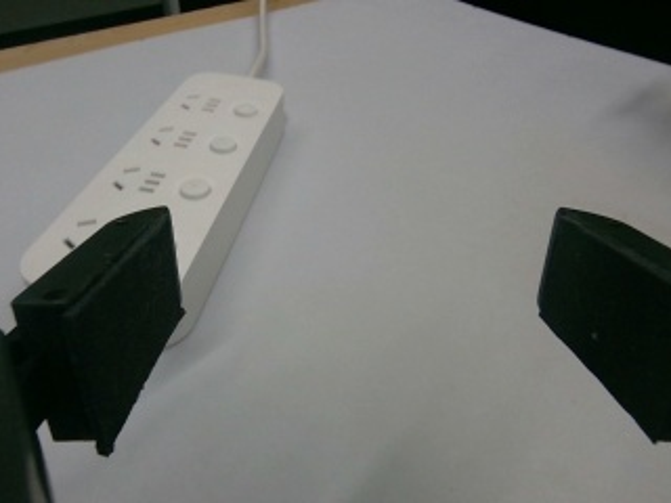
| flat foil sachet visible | N |
| the power strip near (187, 166) depth value | 0.236 m |
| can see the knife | N |
| sensor-to-surface at (5, 195) distance | 0.259 m |
| deeper object, the surface at (336, 193) vs the surface at (510, 474) | the surface at (336, 193) |
